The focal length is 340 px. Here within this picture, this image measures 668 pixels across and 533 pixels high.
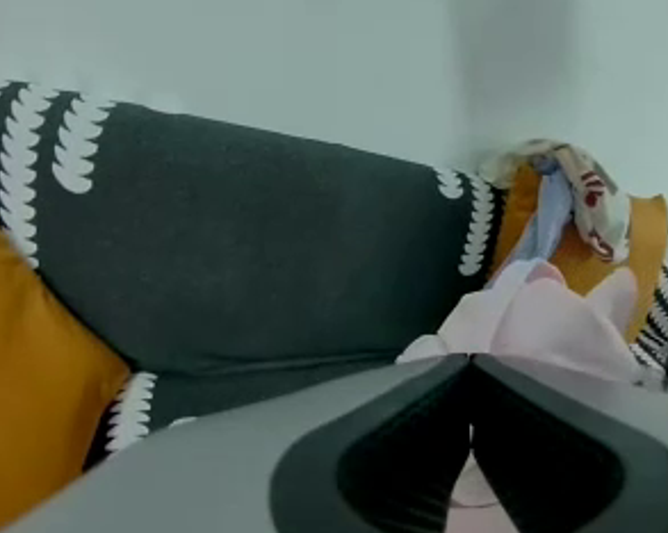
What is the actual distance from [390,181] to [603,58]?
0.491m

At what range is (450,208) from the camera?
0.479 metres

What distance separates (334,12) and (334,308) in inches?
14.96

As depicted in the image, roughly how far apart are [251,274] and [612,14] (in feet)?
2.430

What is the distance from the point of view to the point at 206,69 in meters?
0.376

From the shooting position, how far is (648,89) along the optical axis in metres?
0.482

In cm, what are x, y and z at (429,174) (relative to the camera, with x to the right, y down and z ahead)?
(13.2, -13.3, 47.3)

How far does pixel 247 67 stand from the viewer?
1.255 ft

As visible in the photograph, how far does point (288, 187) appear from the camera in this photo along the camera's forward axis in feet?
1.384

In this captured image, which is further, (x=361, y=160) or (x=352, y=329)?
(x=352, y=329)

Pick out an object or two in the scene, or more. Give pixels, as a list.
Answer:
- pink cloth (541, 320)

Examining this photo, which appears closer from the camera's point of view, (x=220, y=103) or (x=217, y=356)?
(x=220, y=103)

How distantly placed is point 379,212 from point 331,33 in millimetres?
237

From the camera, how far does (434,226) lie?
19.06 inches

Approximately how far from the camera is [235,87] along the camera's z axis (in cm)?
39.4

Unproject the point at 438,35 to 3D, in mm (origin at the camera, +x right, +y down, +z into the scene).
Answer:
(119, -312, 386)

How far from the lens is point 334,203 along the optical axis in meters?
0.441
